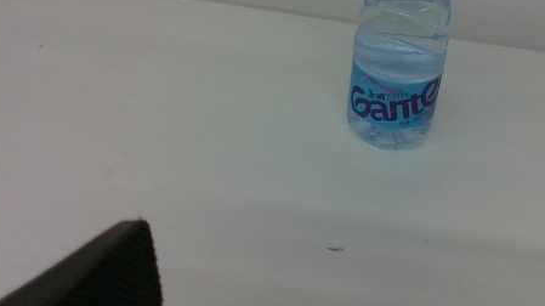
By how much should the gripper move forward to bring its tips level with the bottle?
23.9 centimeters
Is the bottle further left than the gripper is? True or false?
False
